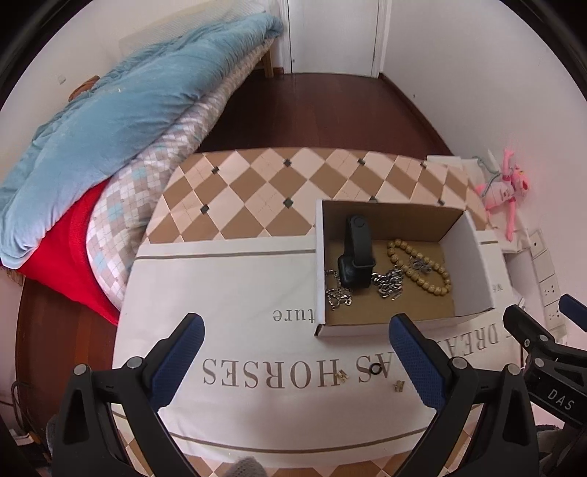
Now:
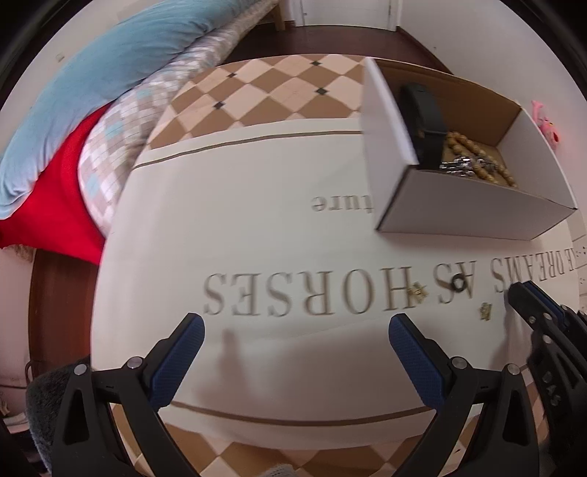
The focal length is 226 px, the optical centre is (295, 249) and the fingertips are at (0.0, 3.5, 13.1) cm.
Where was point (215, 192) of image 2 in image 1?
[204, 298]
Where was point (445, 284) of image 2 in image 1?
[364, 370]
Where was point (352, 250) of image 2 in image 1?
[298, 349]
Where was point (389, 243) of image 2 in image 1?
[324, 343]
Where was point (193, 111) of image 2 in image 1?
[184, 210]
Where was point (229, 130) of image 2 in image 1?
[213, 241]
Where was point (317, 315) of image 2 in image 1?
[274, 388]
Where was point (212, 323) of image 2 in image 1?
[208, 389]
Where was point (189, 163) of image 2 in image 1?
[183, 267]
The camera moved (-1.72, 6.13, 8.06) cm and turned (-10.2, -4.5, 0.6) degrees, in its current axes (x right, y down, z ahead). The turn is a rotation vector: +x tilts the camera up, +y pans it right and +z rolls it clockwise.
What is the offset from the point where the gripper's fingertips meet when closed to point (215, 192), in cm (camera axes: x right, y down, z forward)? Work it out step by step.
Same point in image 1: (204, 298)
Lens distortion: too large to triangulate
Depth ≈ 17.5 cm
Right of the camera ≈ -6.7 cm
Down from the camera ≈ -4.8 cm
Offset = (right, down, depth) - fingertips = (-6.7, -4.8, 17.5) - (0.0, 3.5, 13.1) = (-6.7, -8.3, 4.4) cm
Would closing now pinch that exact spot? no
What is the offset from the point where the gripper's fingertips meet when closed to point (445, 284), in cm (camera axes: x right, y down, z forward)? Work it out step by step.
Same point in image 1: (364, 370)
Lens distortion: too large to triangulate
Depth ≈ 13.2 cm
Right of the camera ≈ 10.6 cm
Down from the camera ≈ 2.5 cm
Offset = (right, down, depth) - fingertips = (10.6, 2.5, 13.2) - (0.0, 3.5, 13.1) = (10.6, -1.0, 0.1) cm
Would closing now pinch that exact spot? no
